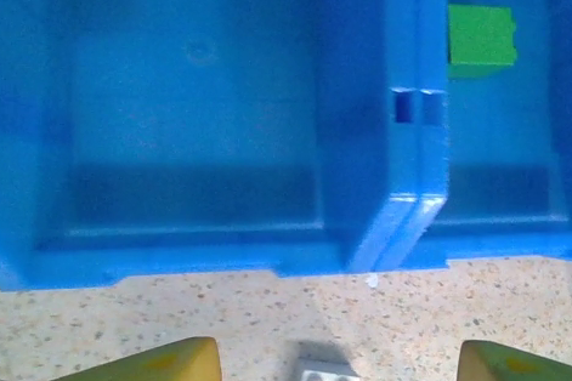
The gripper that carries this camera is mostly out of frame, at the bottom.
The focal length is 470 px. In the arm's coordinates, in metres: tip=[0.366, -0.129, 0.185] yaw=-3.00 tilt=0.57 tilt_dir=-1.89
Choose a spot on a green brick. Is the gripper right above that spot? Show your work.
Green brick: pixel (481, 35)
Going straight down, the gripper lands at: (266, 276)
Gap right in the image ≈ 0.116 m
Gap up in the image ≈ 0.123 m
Image right, in the arm's axes = (cos(yaw), sin(yaw)) = (cos(-3.00), sin(-3.00)) = (-0.990, -0.141)
Image up, in the arm's axes = (-sin(yaw), cos(yaw)) = (0.141, -0.990)
Move = gap right × image right + gap up × image up = 0.116 × (-0.990, -0.141) + 0.123 × (0.141, -0.990) = (-0.097, -0.138) m
Target = tip + move = (0.366, -0.129) + (-0.097, -0.138) = (0.269, -0.267) m
Distance to move = √((-0.097)² + (-0.138)²) = 0.169 m
Lined up (within 0.02 m)? 0.169 ≥ 0.02, so no
